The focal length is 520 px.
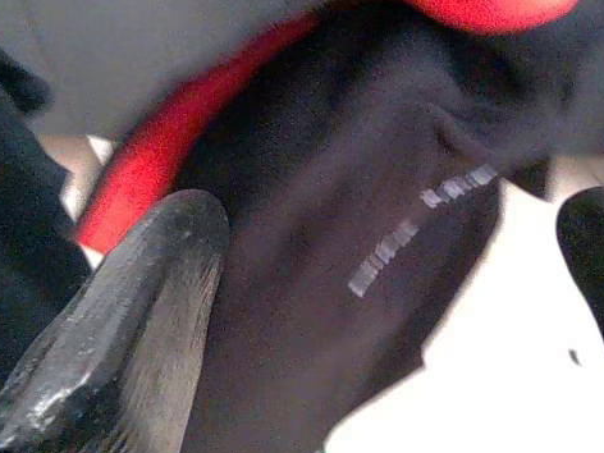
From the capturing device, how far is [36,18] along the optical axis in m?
0.73

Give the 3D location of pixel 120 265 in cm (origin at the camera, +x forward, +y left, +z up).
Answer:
(6.8, 2.4, -0.5)

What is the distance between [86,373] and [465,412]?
81.5 centimetres

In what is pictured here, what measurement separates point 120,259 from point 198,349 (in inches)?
0.91

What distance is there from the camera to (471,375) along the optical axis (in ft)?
2.65

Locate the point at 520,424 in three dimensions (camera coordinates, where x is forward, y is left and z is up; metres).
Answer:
(0.762, -0.328, -0.296)

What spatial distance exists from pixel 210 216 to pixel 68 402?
41 millimetres

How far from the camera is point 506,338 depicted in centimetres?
84.0

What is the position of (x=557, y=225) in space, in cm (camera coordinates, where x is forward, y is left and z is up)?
(10.3, -5.1, 0.0)

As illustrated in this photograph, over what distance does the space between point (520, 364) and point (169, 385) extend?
0.85 m

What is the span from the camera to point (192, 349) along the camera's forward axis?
0.08 meters

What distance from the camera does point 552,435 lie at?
2.462ft

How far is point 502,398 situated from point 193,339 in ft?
2.68

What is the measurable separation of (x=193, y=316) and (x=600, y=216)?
69 mm

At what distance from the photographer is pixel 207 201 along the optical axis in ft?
0.29

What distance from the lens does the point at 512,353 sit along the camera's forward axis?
826 mm

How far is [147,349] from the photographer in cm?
6.2

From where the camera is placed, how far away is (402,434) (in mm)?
758
